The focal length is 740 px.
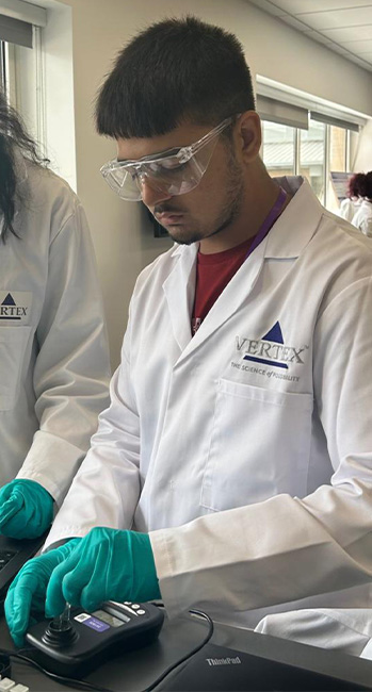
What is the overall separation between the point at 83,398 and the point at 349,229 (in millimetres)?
713

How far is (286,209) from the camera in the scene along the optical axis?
1252 millimetres

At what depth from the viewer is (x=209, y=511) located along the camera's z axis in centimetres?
122

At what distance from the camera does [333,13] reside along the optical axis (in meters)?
5.22

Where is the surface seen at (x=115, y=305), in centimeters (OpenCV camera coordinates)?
(-36, -21, 381)

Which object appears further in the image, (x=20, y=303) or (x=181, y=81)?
(x=20, y=303)

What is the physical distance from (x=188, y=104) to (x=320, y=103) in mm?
6017

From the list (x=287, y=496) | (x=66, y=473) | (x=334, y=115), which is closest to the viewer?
(x=287, y=496)

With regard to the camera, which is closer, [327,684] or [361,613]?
[327,684]

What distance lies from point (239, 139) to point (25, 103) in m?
2.49

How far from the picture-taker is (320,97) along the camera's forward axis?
20.9 feet

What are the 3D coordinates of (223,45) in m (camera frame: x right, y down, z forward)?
(0.06, -0.48, 1.17)

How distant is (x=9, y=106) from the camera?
1.65 metres

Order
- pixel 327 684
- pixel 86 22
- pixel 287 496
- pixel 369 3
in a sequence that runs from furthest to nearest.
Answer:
pixel 369 3
pixel 86 22
pixel 287 496
pixel 327 684

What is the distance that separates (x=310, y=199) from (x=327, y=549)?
59 cm

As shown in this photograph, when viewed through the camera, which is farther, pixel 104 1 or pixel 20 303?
pixel 104 1

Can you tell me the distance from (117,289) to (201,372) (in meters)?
2.60

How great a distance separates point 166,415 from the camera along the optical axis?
1.29 meters

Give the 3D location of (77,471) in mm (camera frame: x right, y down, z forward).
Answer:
(-220, 254, 1503)

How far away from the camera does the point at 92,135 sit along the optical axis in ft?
11.4

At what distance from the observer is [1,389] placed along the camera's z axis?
1615 mm

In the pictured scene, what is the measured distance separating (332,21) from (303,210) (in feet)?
15.9

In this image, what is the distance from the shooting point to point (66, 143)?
3.41 metres
